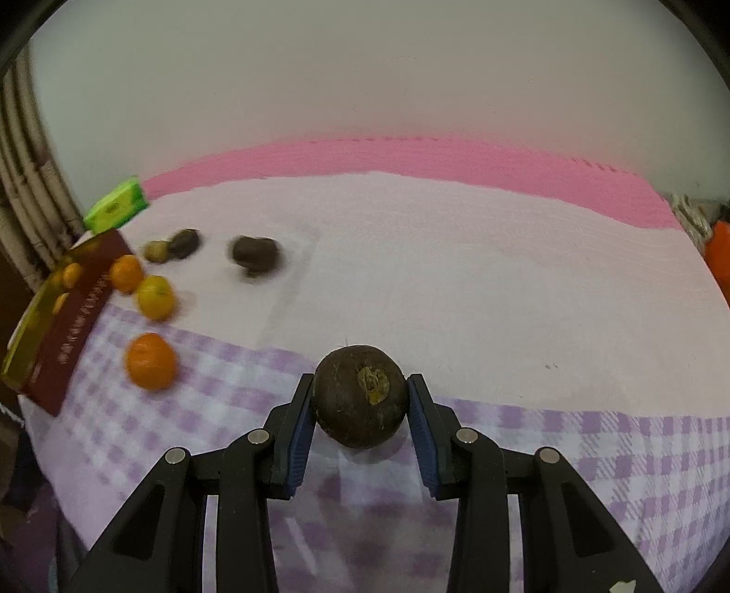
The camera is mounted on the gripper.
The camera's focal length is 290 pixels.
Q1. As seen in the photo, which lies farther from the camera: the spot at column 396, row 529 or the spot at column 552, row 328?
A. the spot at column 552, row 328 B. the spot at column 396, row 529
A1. A

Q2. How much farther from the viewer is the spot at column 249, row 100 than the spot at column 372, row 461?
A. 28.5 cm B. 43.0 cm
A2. A

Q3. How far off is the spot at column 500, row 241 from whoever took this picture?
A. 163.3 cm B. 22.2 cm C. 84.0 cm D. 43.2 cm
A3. B

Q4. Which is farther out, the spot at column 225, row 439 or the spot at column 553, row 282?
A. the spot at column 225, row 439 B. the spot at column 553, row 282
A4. B

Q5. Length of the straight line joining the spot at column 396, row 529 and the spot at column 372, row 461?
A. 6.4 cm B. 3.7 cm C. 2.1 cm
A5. B

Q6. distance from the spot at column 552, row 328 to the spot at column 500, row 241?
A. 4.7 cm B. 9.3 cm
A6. B

